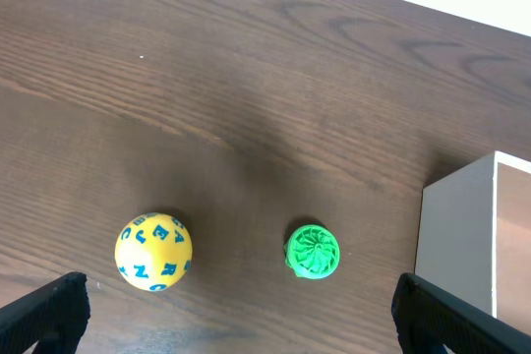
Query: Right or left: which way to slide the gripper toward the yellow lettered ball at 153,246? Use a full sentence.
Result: With the gripper as reference, the yellow lettered ball at 153,246 sits to the left.
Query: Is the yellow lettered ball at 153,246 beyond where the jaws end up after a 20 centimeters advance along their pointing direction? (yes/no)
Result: no
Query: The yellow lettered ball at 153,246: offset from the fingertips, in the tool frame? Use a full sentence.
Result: Using the gripper's own axes, the move from the fingertips to the yellow lettered ball at 153,246 is 6.5 centimeters to the left, 8.9 centimeters down and 13.3 centimeters forward.
